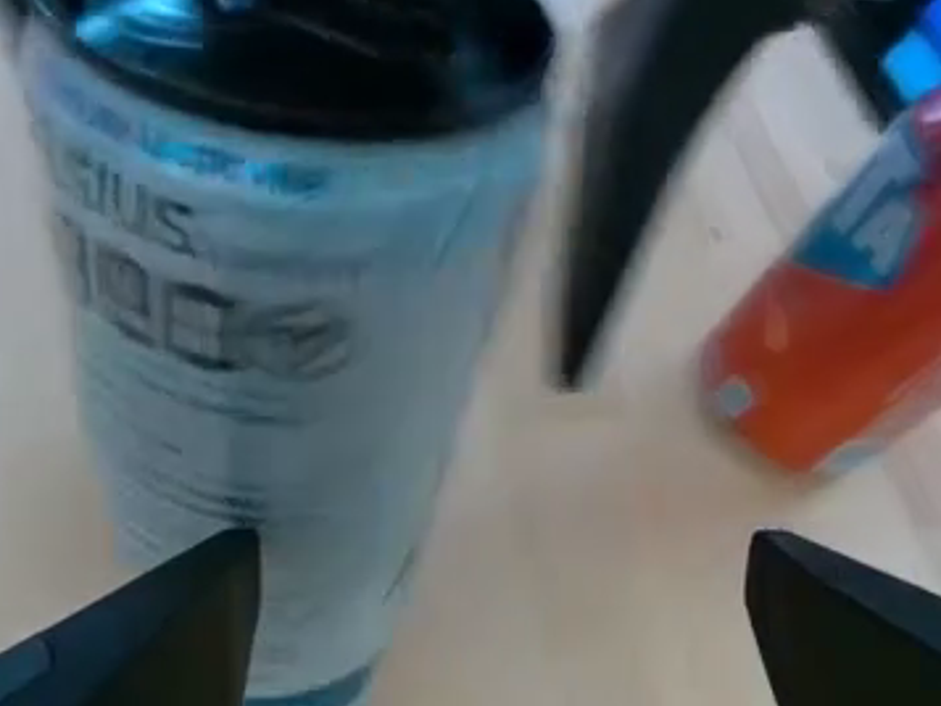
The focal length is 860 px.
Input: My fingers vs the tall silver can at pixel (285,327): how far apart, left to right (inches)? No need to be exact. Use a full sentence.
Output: I need to move sideways to line up with the tall silver can at pixel (285,327), and the move is 1in left.
